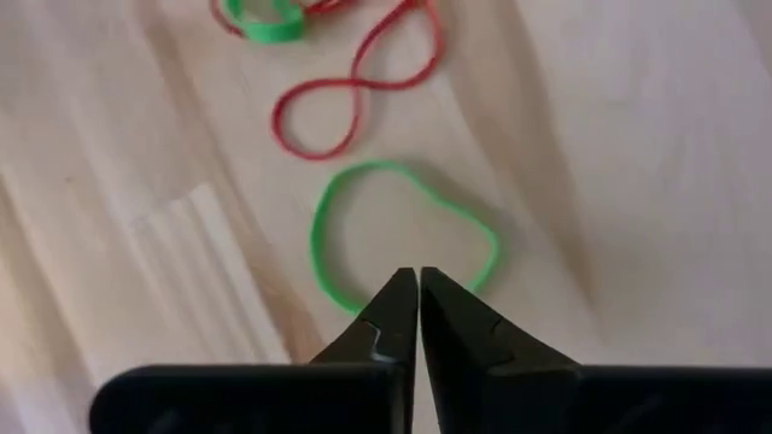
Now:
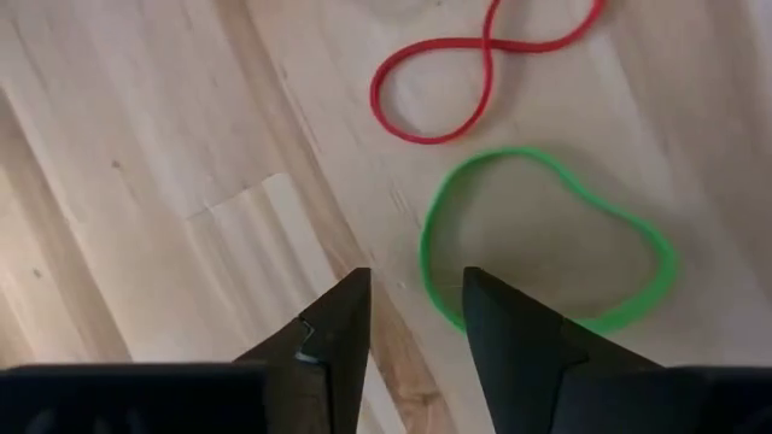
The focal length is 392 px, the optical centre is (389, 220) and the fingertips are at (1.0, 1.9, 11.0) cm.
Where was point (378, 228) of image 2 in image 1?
[279, 227]
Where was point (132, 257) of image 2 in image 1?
[80, 259]
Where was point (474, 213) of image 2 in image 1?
[352, 214]
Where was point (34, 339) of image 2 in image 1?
out of view
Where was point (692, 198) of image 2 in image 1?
[515, 201]
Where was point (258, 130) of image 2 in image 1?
[186, 150]
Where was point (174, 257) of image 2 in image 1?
[117, 258]
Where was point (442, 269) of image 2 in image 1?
[330, 259]
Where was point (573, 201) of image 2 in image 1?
[426, 204]
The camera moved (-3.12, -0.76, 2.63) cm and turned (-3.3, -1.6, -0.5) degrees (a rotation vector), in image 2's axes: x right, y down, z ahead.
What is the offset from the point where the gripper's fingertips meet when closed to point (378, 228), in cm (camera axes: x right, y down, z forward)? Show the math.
Match in image 1: (279, 227)
Lens distortion: small
Without the rotation = (279, 227) rotated by (3.3, 1.6, 0.5) degrees = (291, 204)
Disparity in x = 291 − 378 = -87 px
Pixels from centre = 291 − 389 = -98 px
Depth = (focal length × move right − pixels from centre × move ahead) / disparity = (392 × (-3.12) − (-98) × 2.63) / (-87) = (-1223.04 − (-257.74)) / (-87) = -965.3 / (-87) = 11.1 cm
Right of the camera = (x − centre x) × depth / focal length = (378 − 389) × 11.1 / 392 = -0.3 cm
Down from the camera = (y − centre y) × depth / focal length = (228 − 220) × 11.1 / 392 = 0.2 cm
Offset = (right, down, depth) − fingertips = (-0.3, 0.2, 11.1) − (1.0, 1.9, 11.0) = (-1.3, -1.7, 0.1) cm
Between the fingers? maybe
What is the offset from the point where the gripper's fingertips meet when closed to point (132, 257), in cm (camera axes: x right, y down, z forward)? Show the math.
Match in image 1: (80, 259)
Lens distortion: small
Without the rotation = (80, 259) rotated by (3.3, 1.6, 0.5) degrees = (98, 233)
Disparity in x = 98 − 132 = -34 px
Pixels from centre = 98 − 389 = -291 px
Depth = (focal length × move right − pixels from centre × move ahead) / disparity = (392 × (-3.12) − (-291) × 2.63) / (-34) = (-1223.04 − (-765.33)) / (-34) = -457.71 / (-34) = 13.5 cm
Right of the camera = (x − centre x) × depth / focal length = (132 − 389) × 13.5 / 392 = -8.9 cm
Down from the camera = (y − centre y) × depth / focal length = (257 − 220) × 13.5 / 392 = 1.3 cm
Offset = (right, down, depth) − fingertips = (-8.9, 1.3, 13.5) − (1.0, 1.9, 11.0) = (-9.9, -0.6, 2.5) cm
Between the fingers? no
